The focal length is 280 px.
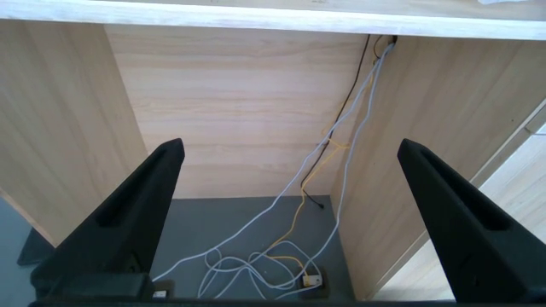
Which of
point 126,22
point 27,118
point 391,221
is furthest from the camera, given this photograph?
point 391,221

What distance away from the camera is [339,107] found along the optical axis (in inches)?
37.24

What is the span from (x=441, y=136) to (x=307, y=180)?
2.148 ft

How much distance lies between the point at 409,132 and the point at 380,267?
1.366ft

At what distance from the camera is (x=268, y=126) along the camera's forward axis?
0.982 meters

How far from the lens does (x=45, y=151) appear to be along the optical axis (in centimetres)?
49.7

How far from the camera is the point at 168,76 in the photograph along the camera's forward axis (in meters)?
0.819

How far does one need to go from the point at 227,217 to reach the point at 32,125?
2.618ft

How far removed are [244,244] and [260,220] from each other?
0.118 m

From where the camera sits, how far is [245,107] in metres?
0.918

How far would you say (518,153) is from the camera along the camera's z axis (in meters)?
0.441

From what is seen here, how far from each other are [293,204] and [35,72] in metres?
0.958

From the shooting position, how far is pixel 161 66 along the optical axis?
796 millimetres

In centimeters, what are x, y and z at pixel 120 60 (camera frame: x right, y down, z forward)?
(-41.1, -27.4, 77.3)

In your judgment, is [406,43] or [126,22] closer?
[126,22]

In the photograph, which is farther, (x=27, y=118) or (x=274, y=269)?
(x=274, y=269)

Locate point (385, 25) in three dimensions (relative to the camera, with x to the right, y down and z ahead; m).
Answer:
(0.101, -0.123, 0.257)

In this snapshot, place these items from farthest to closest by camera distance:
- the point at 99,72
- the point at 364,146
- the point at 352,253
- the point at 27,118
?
the point at 352,253 > the point at 364,146 > the point at 99,72 > the point at 27,118

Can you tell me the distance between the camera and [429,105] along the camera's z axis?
621 millimetres

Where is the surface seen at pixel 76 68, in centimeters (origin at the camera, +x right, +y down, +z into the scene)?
(-40.7, -19.5, 59.4)

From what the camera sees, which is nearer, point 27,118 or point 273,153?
point 27,118

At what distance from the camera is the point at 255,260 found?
3.555 ft

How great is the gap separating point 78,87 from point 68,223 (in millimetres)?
277
